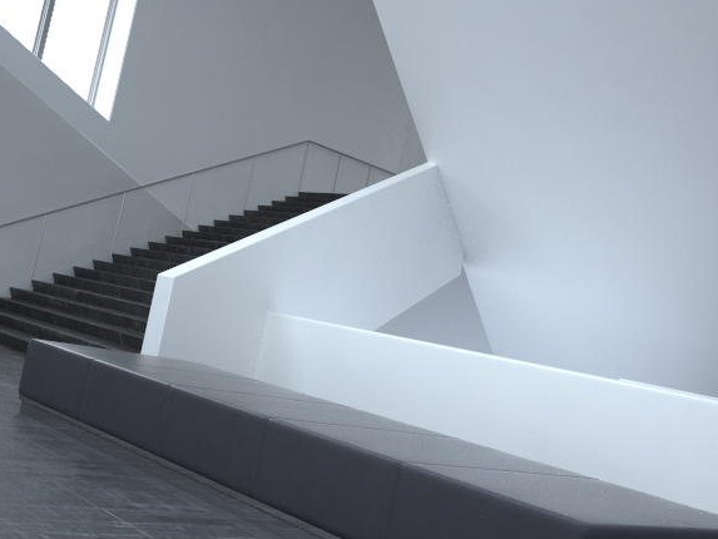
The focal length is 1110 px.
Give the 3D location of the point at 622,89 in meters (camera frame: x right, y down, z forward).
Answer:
(2.78, -1.90, 11.53)

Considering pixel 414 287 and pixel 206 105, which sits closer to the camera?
pixel 414 287

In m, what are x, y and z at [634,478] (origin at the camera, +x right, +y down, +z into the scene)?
(2.17, 1.63, 8.76)

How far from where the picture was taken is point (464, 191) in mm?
16617

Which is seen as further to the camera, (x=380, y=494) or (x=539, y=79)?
(x=539, y=79)

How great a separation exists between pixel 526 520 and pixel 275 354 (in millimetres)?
8618

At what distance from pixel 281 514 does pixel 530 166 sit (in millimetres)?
9201

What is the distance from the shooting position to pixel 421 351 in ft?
36.2

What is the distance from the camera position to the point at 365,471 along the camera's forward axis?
5.45 metres

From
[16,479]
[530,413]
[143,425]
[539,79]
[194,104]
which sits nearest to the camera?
[16,479]

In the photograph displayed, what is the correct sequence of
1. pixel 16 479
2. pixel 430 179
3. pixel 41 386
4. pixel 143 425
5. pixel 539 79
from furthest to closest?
pixel 430 179, pixel 539 79, pixel 41 386, pixel 143 425, pixel 16 479

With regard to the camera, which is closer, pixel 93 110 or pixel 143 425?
pixel 143 425

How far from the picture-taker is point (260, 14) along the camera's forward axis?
21.7m

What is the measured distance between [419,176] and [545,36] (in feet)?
15.1

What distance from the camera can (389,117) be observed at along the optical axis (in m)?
25.5

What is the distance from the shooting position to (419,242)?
16.6 meters

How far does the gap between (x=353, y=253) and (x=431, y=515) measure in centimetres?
1002

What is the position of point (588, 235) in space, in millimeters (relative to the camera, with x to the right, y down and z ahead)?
(2986, -447, 14342)

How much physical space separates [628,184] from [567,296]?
3717 mm

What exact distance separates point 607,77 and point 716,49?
181 cm

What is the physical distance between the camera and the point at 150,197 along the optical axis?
2012 cm

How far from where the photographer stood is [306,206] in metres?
21.7

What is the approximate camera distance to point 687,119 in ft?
36.0
